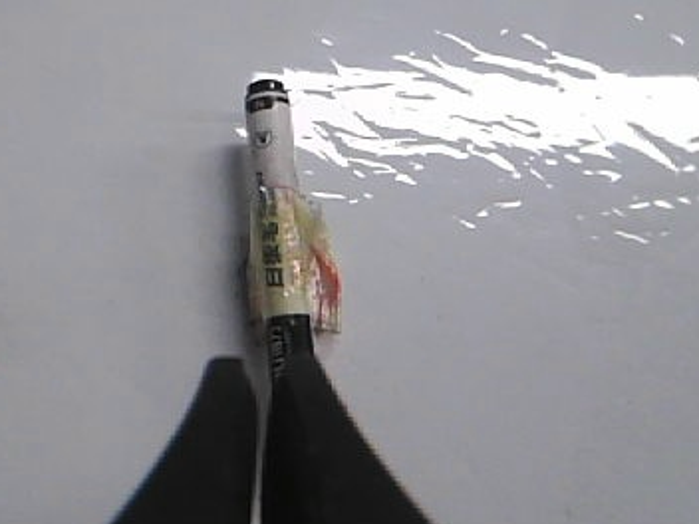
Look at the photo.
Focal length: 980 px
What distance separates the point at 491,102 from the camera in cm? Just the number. 36.5
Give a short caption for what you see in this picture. Taped marker on a glossy pale surface
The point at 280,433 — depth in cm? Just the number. 9.8
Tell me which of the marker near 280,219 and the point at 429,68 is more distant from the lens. point at 429,68
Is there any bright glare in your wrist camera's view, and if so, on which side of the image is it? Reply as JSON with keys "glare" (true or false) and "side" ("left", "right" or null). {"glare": true, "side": "right"}
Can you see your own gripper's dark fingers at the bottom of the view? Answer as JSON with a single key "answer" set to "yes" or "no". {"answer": "yes"}
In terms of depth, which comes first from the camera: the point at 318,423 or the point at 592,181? point at 318,423
